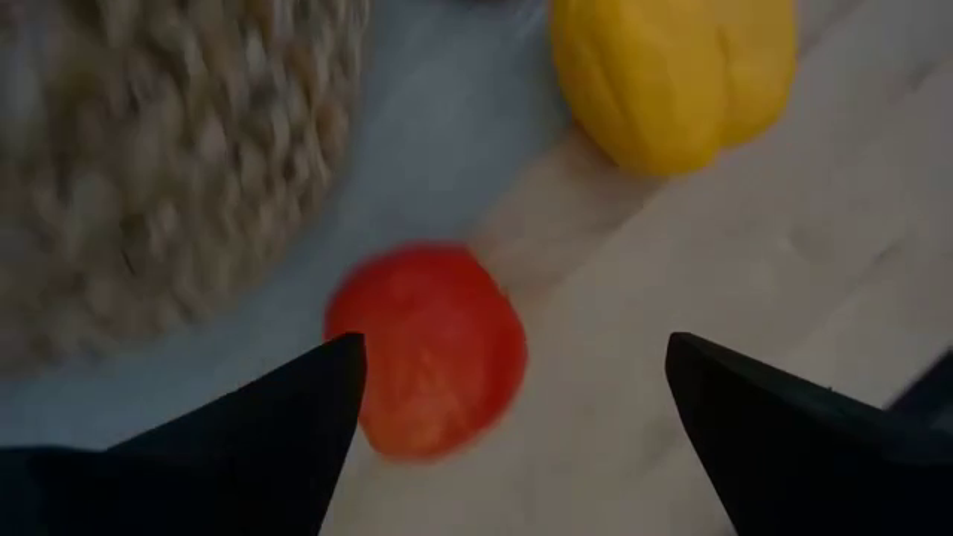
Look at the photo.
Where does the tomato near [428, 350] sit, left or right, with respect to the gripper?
Looks like left.
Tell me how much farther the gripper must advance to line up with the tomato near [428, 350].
It's 0.036 m.
